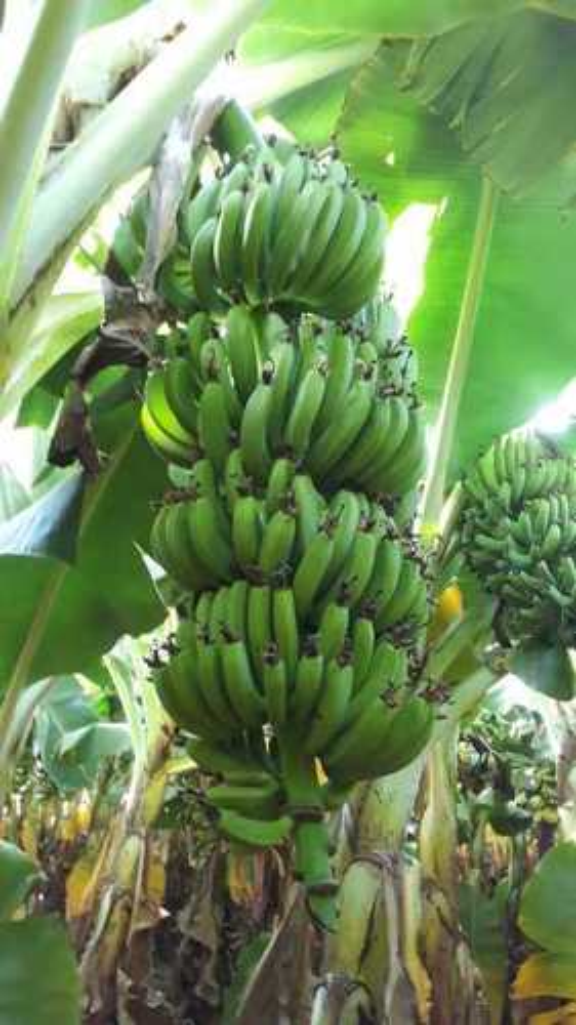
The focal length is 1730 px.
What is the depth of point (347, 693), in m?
2.14
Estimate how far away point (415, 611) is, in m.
2.27
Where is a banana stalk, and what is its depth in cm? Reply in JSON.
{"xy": [126, 831], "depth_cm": 368.9}
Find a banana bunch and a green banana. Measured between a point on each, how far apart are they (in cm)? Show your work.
Banana bunch: pixel (290, 503), depth ≈ 218.8 cm
Green banana: pixel (230, 242), depth ≈ 235.9 cm
Gap across the image ≈ 36.4 cm
Depth gap = 235.9 - 218.8 = 17.1 cm
Straight-line distance = sqrt(gap across the image^2 + depth gap^2) = sqrt(36.4^2 + 17.1^2) = 40.2 cm
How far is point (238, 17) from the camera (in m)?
2.48
